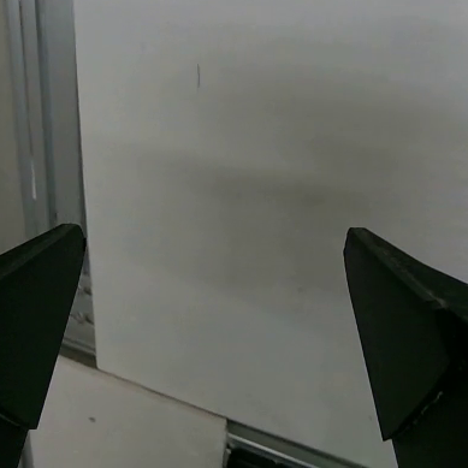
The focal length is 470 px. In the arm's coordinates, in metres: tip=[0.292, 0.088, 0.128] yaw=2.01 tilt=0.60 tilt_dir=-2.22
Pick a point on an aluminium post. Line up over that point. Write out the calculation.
Aluminium post: at (45, 71)
Spot straight below the gripper: (288, 137)
Error right in the image ≈ -0.176 m
Error up in the image ≈ 0.026 m
Image right, in the arm's axes = (cos(yaw), sin(yaw)) = (cos(2.01), sin(2.01)) = (-0.425, 0.905)
Image up, in the arm's axes = (-sin(yaw), cos(yaw)) = (-0.905, -0.425)
Move = error right × image right + error up × image up = -0.176 × (-0.425, 0.905) + 0.026 × (-0.905, -0.425) = (0.051, -0.170) m
Goal = tip + move = (0.292, 0.088) + (0.051, -0.170) = (0.343, -0.082) m
Length of the move = √(0.051² + (-0.170)²) = 0.177 m
Lined up before the move (within 0.02 m)? 0.177 ≥ 0.02, so no
